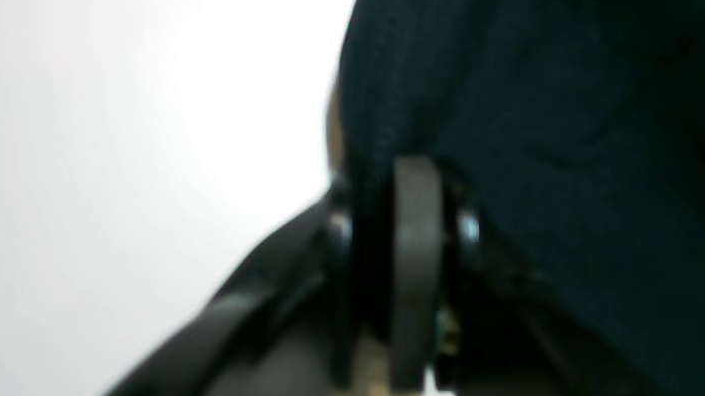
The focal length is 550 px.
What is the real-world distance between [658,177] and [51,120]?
0.503 feet

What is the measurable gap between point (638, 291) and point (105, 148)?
0.458 feet

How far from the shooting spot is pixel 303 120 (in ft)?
0.406

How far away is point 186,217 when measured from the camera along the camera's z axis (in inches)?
4.49

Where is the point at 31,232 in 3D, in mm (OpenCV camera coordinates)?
(-61, 7, 108)

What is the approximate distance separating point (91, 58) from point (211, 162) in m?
0.032

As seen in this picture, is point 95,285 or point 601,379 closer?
point 601,379

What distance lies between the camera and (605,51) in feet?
0.510

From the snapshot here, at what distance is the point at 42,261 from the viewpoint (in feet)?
0.353

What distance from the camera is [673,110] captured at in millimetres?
155

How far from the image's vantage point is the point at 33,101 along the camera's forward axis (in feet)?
0.373

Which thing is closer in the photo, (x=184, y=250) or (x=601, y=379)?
(x=601, y=379)

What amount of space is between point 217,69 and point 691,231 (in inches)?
5.35

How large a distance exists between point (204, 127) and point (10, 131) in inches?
1.43

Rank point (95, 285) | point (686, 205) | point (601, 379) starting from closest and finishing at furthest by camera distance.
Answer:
point (601, 379) < point (95, 285) < point (686, 205)

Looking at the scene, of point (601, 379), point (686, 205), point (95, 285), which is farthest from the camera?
point (686, 205)

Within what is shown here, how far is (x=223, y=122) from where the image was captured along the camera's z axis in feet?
0.394

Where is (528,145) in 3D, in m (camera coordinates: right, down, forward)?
(0.048, -0.014, 0.146)

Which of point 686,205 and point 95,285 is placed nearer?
point 95,285

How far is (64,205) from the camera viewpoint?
11.0 cm

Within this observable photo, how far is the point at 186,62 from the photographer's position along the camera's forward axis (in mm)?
121

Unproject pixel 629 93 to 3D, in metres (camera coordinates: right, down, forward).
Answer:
(0.080, -0.030, 0.154)

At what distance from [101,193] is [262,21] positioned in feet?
0.167
